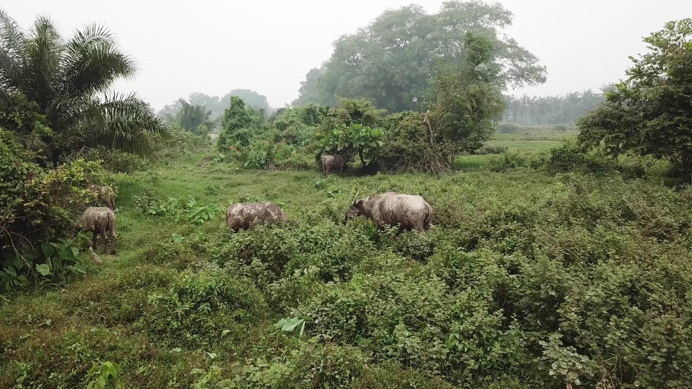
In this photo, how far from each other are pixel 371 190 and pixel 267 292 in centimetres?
711

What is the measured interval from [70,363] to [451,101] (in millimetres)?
17049

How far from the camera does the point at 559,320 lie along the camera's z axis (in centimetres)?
428

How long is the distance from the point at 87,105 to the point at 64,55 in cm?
164

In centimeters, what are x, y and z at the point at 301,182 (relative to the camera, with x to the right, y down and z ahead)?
(-196, -54, 1680)

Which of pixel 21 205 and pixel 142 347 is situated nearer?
pixel 142 347

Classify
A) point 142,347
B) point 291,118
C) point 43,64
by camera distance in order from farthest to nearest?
point 291,118
point 43,64
point 142,347

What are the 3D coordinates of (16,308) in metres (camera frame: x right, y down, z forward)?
(-4.80, 1.67, 5.52)

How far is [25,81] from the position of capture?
437 inches

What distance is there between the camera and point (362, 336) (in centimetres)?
478

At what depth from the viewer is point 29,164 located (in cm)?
694

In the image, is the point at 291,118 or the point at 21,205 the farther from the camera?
the point at 291,118

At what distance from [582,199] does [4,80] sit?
15.6 m

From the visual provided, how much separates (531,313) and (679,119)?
10.9m

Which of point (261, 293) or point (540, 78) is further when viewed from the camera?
point (540, 78)

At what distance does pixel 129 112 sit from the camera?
12.7 meters

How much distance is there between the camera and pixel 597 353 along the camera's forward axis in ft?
12.5

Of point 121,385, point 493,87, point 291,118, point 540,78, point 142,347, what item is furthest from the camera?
point 540,78

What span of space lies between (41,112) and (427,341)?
13014 mm

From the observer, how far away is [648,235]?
7109mm

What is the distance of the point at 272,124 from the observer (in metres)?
31.0

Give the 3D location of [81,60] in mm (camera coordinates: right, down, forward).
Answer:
(-8272, -4201, 11852)

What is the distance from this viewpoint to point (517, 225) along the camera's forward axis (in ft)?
24.1
